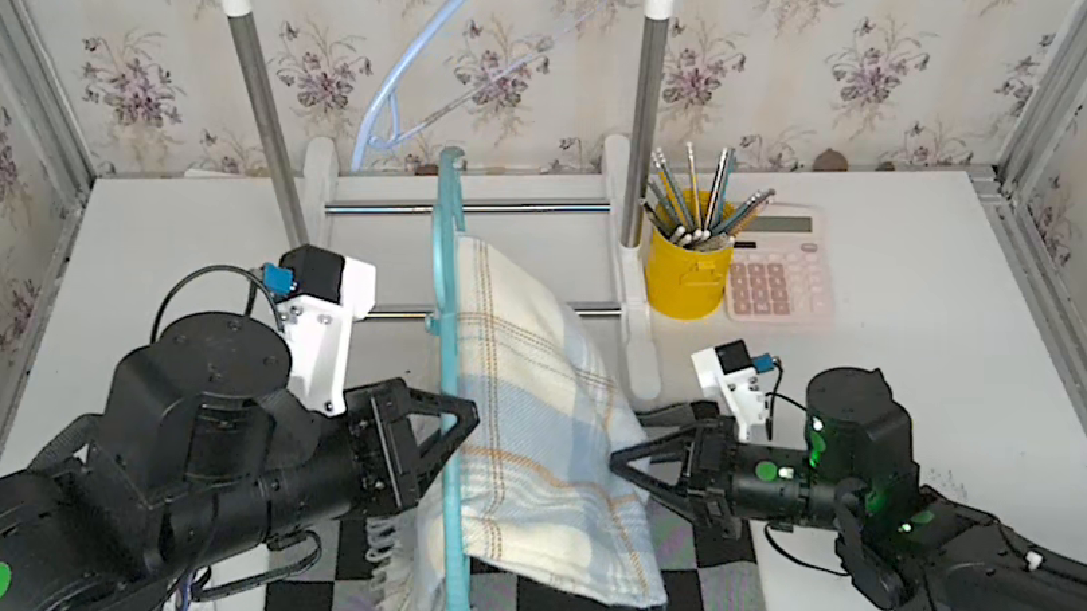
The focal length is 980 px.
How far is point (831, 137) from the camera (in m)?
1.25
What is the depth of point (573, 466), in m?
0.74
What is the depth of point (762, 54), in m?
1.16
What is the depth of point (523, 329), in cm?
72.8
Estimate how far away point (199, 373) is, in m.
0.40
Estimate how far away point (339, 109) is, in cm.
120.5
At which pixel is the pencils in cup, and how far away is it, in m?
(689, 215), 1.065 m
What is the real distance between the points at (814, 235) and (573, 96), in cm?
32.8
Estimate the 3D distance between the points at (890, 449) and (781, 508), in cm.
10.2
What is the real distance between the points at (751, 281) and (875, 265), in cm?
15.7
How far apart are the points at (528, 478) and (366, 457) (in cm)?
20.1
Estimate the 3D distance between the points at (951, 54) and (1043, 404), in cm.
41.7
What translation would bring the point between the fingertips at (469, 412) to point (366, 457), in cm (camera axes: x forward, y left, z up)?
-9.0, 4.8, -0.9
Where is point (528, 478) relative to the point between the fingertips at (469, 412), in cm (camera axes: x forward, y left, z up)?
8.5, -3.7, -5.8
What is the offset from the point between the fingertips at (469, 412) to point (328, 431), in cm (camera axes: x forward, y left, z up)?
-9.0, 6.8, 0.4
